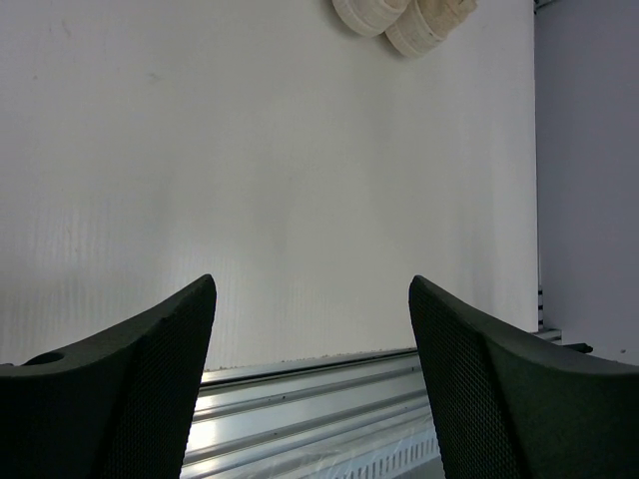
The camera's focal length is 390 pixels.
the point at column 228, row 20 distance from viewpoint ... 33 centimeters
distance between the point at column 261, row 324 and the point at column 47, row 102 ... 22 centimeters
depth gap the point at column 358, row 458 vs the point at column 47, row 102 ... 16 centimeters
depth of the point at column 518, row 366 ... 8 centimeters
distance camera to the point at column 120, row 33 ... 27 centimeters
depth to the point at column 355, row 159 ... 42 centimeters
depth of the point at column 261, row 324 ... 33 centimeters
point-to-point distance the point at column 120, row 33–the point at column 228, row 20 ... 9 centimeters
